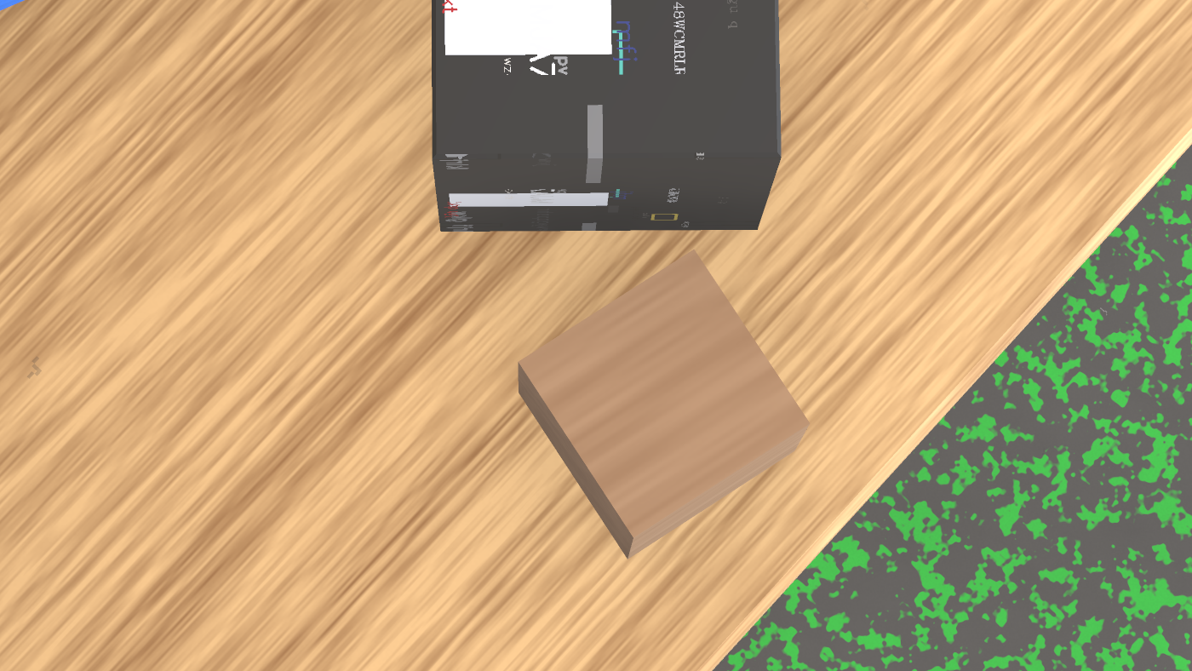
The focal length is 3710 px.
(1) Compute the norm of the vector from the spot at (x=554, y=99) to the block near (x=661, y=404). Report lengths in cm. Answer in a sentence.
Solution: The distance separating the spot at (x=554, y=99) and the block near (x=661, y=404) is roughly 6.6 cm.
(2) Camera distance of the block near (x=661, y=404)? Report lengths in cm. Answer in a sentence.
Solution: The photo places the block near (x=661, y=404) at a depth of 72.3 cm.
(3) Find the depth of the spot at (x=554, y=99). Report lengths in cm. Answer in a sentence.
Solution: In this image, the depth of the spot at (x=554, y=99) is roughly 69.9 cm.
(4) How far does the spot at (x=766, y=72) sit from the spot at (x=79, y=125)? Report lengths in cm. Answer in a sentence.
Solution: As the crow flies, the spot at (x=79, y=125) to the spot at (x=766, y=72) is 15.7 cm.
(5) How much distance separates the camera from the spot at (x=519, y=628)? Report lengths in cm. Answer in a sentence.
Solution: Along the camera's viewing axis, the spot at (x=519, y=628) is 75.6 cm out.
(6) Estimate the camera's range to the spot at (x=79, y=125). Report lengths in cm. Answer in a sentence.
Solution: The distance between the lens and the spot at (x=79, y=125) is 77.1 cm.
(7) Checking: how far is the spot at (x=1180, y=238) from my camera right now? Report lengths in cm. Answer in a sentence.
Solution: The estimated depth of the spot at (x=1180, y=238) from the camera is 141.6 cm.
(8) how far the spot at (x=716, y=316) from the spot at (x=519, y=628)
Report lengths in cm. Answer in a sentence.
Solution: The spot at (x=716, y=316) and the spot at (x=519, y=628) sit about 8.1 cm from each other.
